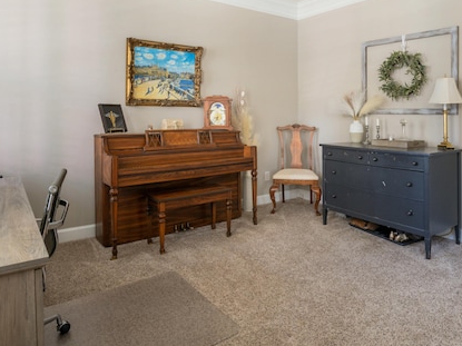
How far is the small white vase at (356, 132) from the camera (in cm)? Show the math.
Opposite edges: (356, 119), (356, 142)
Actual span ≈ 25.6 cm
Span in the image = 142 - 119 = 23 px
Focal length ≈ 370 px
Depth = focal length × actual span / span in the image = 370 × 25.6 / 23 = 411.8 cm
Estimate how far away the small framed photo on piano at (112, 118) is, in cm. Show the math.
Opposite edges: (98, 105), (127, 130)
Actual span ≈ 37.0 cm
Span in the image = √((127 - 98)² + (130 - 105)²) = 38 px
Depth = focal length × actual span / span in the image = 370 × 37.0 / 38 = 360.3 cm
